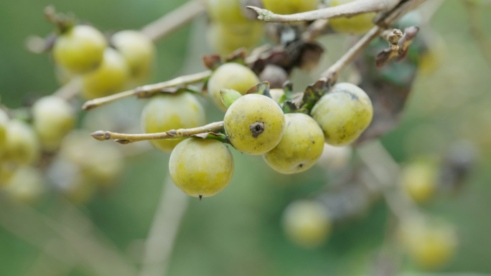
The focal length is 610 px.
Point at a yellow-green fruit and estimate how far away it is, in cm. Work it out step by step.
Pixel: (171, 117)
Edges: (143, 130), (200, 104)
Apparent span = sqrt((200 - 143)**2 + (130 - 104)**2) = 63 px
Actual span ~ 2.2 cm
Distance = focal length * actual span / apparent span = 610 * 2.2 / 63 = 21.3 cm
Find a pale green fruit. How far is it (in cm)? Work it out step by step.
Pixel: (201, 166)
Edges: (169, 164), (232, 169)
Apparent span = sqrt((232 - 169)**2 + (169 - 164)**2) = 63 px
Actual span ~ 2.0 cm
Distance = focal length * actual span / apparent span = 610 * 2.0 / 63 = 19.4 cm
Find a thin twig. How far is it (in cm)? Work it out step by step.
Pixel: (158, 135)
Edges: (93, 137), (222, 128)
Apparent span = sqrt((222 - 93)**2 + (137 - 128)**2) = 129 px
Actual span ~ 3.7 cm
Distance = focal length * actual span / apparent span = 610 * 3.7 / 129 = 17.5 cm
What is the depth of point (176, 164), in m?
0.19
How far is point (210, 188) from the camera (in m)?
0.19
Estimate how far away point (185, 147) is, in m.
0.19
